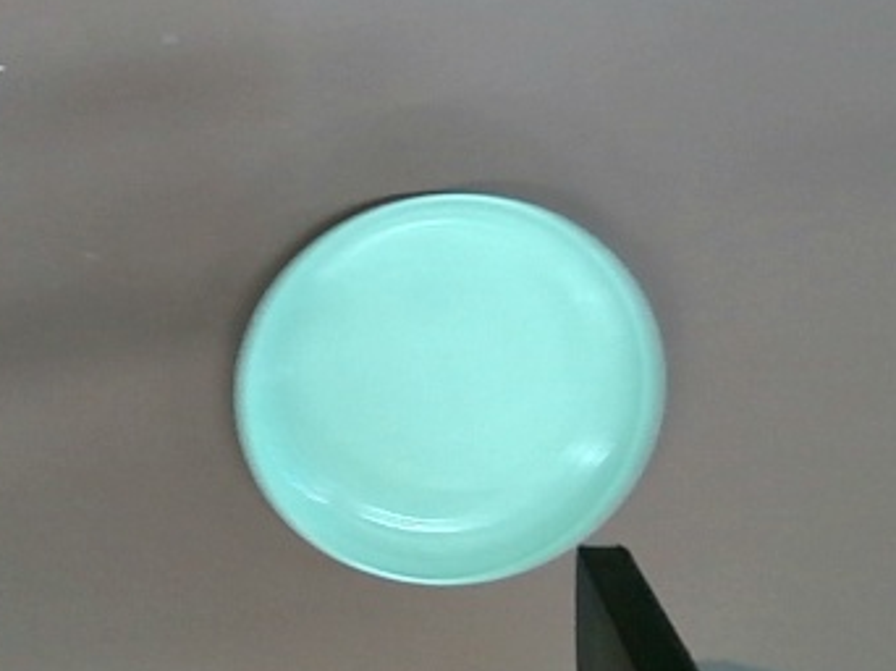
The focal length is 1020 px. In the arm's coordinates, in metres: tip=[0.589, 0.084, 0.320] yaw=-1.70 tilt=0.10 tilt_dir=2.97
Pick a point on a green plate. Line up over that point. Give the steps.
Green plate: at (451, 383)
Where the gripper would land: (316, 180)
Error right in the picture ≈ 0.065 m
Error up in the picture ≈ -0.103 m
Picture right, in the arm's axes = (cos(yaw), sin(yaw)) = (cos(-1.70), sin(-1.70)) = (-0.129, -0.992)
Picture up, in the arm's axes = (-sin(yaw), cos(yaw)) = (0.992, -0.129)
Move = error right × picture right + error up × picture up = 0.065 × (-0.129, -0.992) + (-0.103) × (0.992, -0.129) = (-0.111, -0.051) m
Goal = tip + move = (0.589, 0.084) + (-0.111, -0.051) = (0.478, 0.033) m
Distance to move = √((-0.111)² + (-0.051)²) = 0.122 m
Lined up to begin with (within 0.02 m)? 0.122 ≥ 0.02, so no
